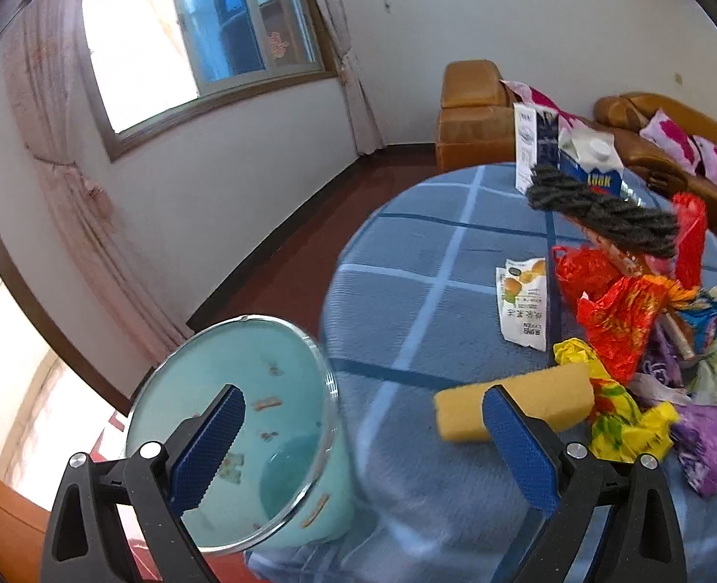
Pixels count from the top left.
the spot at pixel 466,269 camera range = 0.262m
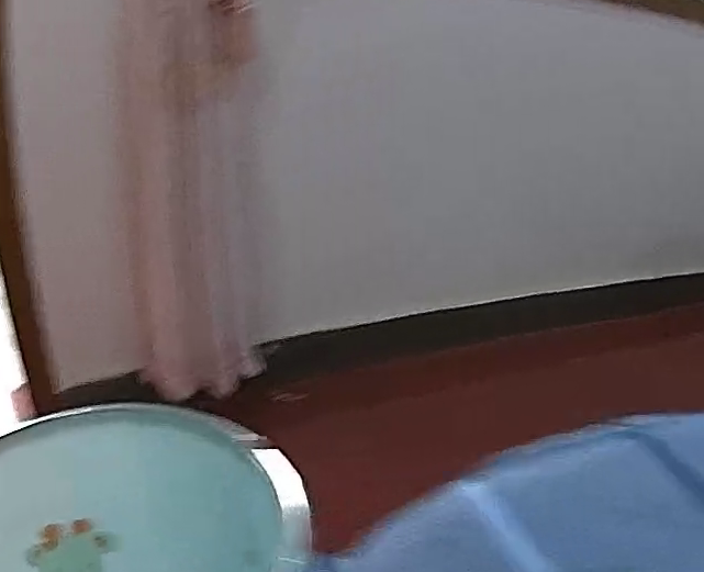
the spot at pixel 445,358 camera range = 1.583m
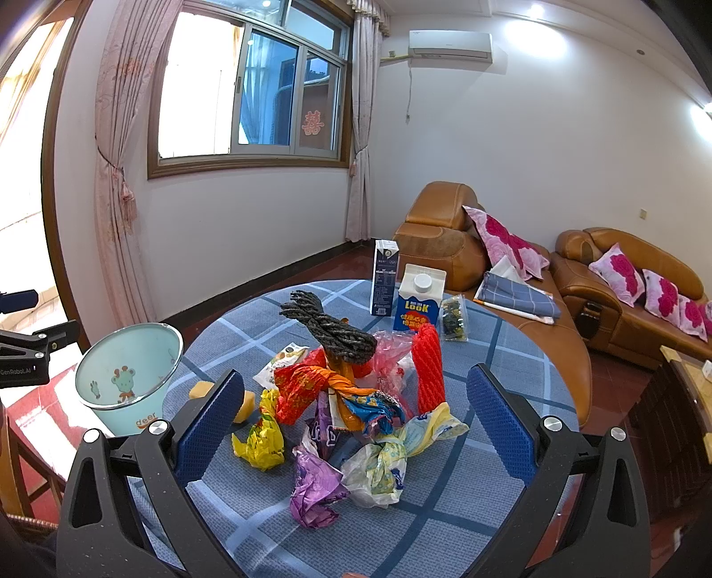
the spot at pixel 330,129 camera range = 2.162m
